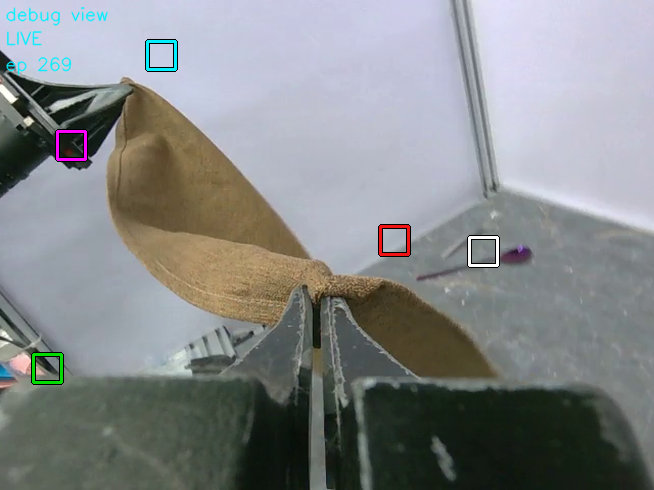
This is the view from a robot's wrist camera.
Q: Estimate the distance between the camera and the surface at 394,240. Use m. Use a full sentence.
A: From where the picture was taken, the surface at 394,240 is about 1.019 m away.
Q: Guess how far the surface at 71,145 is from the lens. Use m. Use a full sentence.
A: The surface at 71,145 lies at roughly 0.419 m from the camera.
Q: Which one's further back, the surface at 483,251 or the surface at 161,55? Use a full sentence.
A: In terms of distance to the camera, between the surface at 483,251 and the surface at 161,55 the larger belongs to the surface at 483,251.
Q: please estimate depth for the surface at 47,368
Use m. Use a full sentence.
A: Relative to the camera, the surface at 47,368 sits at a depth of 0.795 m.
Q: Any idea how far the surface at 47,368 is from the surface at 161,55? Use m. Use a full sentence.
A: The 3D distance between the surface at 47,368 and the surface at 161,55 comes to 0.592 m.
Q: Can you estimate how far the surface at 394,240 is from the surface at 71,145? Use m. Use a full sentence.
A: Measured point to point, the surface at 71,145 and the surface at 394,240 are 0.727 m apart.
